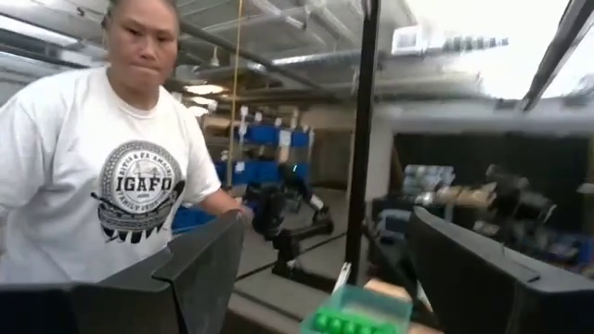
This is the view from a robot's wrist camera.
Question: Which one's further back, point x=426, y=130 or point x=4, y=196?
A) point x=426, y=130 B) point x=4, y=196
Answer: A)

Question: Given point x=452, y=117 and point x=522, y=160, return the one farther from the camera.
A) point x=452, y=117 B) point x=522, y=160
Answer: A)

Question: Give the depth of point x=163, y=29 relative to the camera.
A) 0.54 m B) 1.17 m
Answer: A)

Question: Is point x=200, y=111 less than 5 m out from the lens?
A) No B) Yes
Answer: B)

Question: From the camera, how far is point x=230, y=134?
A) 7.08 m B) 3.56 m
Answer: B)

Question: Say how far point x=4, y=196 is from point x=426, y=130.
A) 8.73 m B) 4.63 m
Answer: B)

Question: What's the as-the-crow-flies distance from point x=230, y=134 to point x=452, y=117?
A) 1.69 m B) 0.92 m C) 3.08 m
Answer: C)

